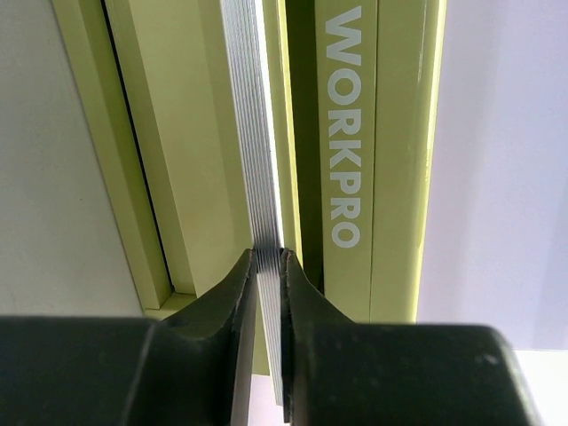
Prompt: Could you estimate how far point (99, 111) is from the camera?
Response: 21 cm.

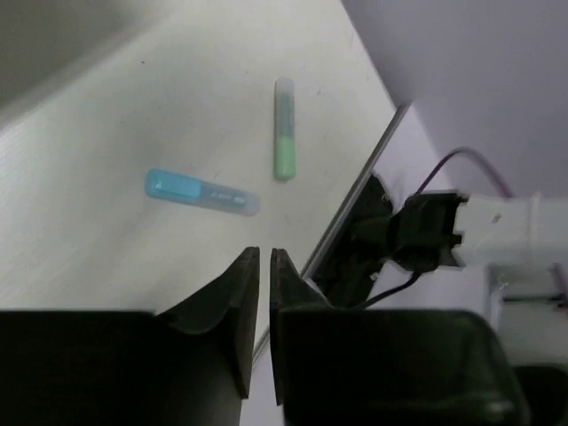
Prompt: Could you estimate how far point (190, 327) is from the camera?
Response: 7 cm.

